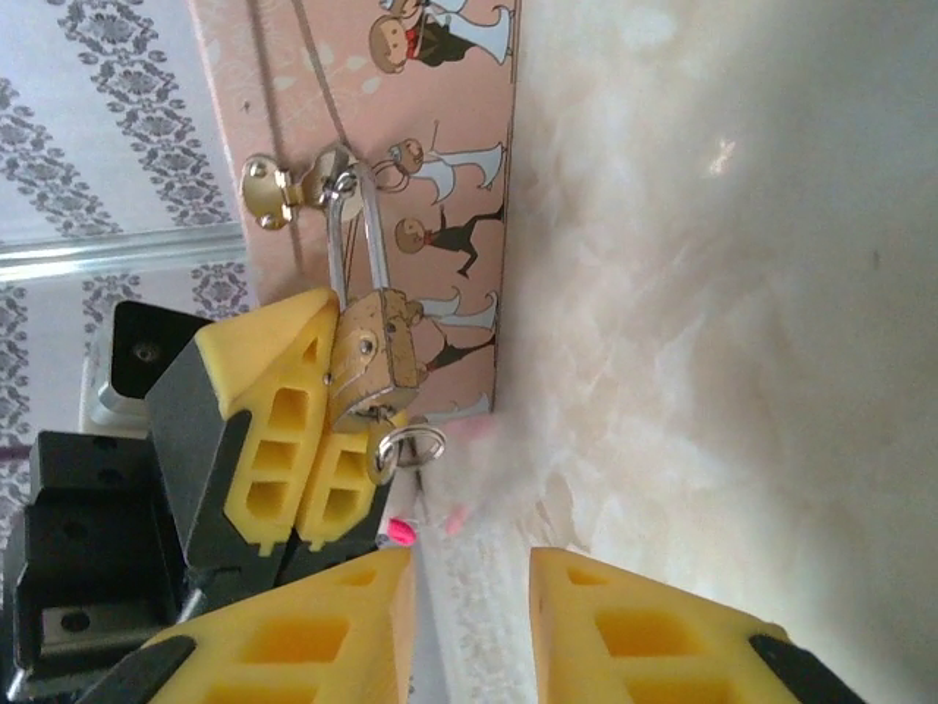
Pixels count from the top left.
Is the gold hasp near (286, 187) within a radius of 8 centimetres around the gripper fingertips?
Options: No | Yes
No

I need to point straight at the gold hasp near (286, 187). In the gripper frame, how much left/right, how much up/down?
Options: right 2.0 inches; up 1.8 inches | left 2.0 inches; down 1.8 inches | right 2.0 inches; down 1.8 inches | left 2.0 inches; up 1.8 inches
left 2.0 inches; up 1.8 inches

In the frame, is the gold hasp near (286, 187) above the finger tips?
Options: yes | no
yes

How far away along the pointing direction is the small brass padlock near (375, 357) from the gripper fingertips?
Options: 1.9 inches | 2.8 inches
1.9 inches

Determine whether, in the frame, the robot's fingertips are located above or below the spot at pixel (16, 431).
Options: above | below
below

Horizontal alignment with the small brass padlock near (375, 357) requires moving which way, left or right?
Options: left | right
left

